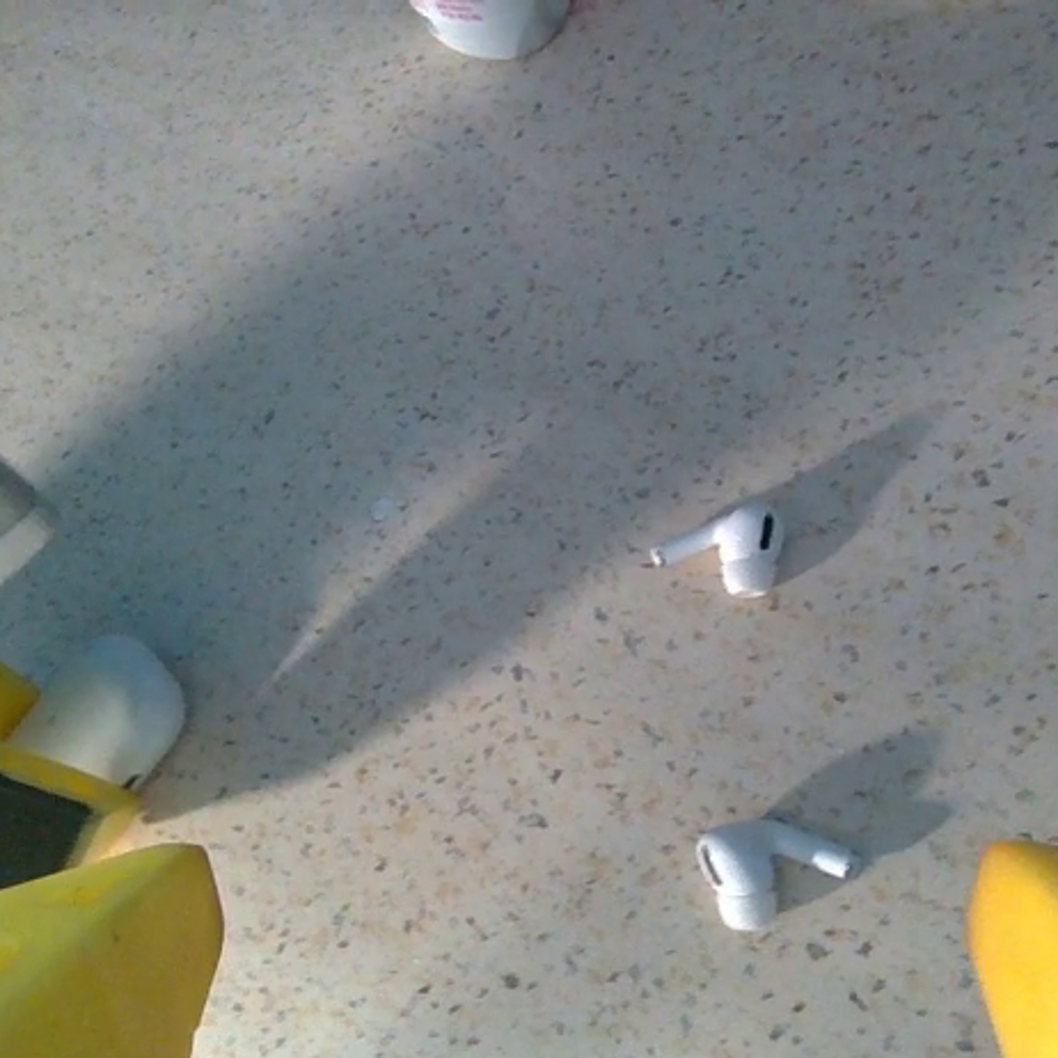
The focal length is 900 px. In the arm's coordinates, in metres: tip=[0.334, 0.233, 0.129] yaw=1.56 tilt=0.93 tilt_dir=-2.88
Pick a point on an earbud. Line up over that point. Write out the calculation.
Earbud: at (745, 537)
Spot straight below the gripper: (767, 924)
Gap right in the picture ≈ 0.004 m
Gap up in the picture ≈ 0.085 m
Picture right, in the arm's axes = (cos(yaw), sin(yaw)) = (cos(1.56), sin(1.56)) = (0.011, 1.000)
Picture up, in the arm's axes = (-sin(yaw), cos(yaw)) = (-1.000, 0.011)
Move = gap right * picture right + gap up * picture up = 0.004 * (0.011, 1.000) + 0.085 * (-1.000, 0.011) = (-0.085, 0.005) m
Goal = tip + move = (0.334, 0.233) + (-0.085, 0.005) = (0.249, 0.238) m
Length of the move = sqrt((-0.085)^2 + 0.005^2) = 0.085 m
Lined up before moving (within 0.02 m)? 0.085 >= 0.02, so no
